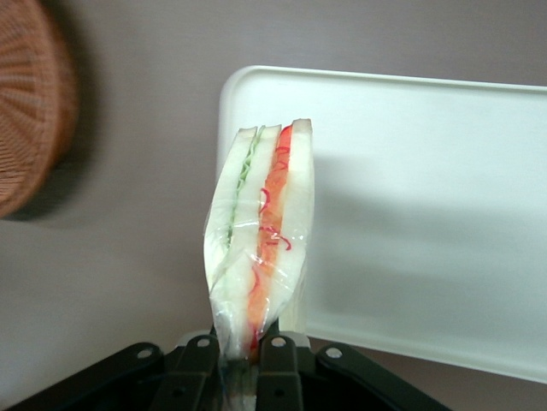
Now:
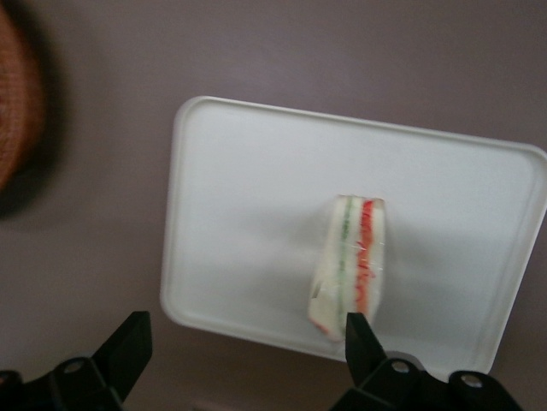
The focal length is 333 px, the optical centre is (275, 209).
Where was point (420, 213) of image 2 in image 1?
[511, 185]
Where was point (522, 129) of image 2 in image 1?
out of view
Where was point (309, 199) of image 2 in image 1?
[378, 177]
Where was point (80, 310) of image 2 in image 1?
[128, 309]
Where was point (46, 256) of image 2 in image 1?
[89, 254]
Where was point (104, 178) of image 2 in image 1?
[145, 167]
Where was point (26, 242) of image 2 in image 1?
[68, 241]
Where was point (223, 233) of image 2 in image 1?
hidden
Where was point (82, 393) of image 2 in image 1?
on the gripper
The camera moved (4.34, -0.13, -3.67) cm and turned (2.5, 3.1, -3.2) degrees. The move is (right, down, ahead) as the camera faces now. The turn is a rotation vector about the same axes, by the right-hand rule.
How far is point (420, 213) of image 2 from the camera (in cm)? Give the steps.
Match in image 1: (511, 185)
Lens distortion: small
Corrected for the turn = (511, 185) rotated by (-2.5, -3.1, 3.2) degrees = (485, 212)
Parallax in x = 485 − 420 = 65 px
Pixels from centre = 485 − 275 = 210 px
Depth = (focal length × move right − pixels from centre × move ahead) / parallax = (333 × 4.34 − 210 × (-3.67)) / 65 = (1445.22 − (-770.7)) / 65 = 2215.92 / 65 = 34.1 cm
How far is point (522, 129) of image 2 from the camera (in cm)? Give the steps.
Match in image 1: out of view, so can't triangulate
Depth ≈ 30.4 cm
